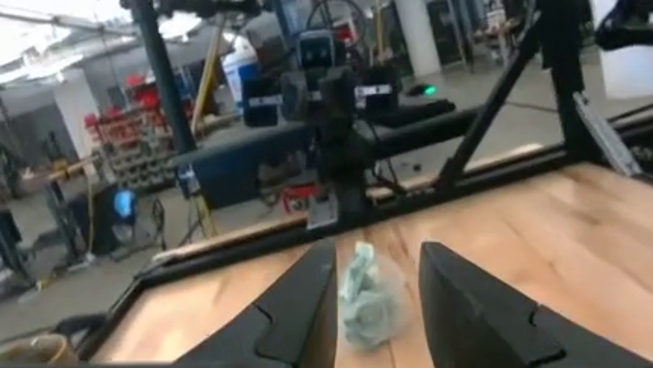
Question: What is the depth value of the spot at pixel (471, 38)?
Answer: Roughly 4.549 m.

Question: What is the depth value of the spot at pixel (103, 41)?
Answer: Roughly 4.417 m.

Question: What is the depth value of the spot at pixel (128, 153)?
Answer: Roughly 4.264 m.

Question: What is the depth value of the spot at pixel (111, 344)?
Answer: Roughly 0.652 m.

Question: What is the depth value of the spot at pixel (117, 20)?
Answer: Roughly 4.353 m.

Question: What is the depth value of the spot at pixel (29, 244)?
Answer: Roughly 4.051 m.

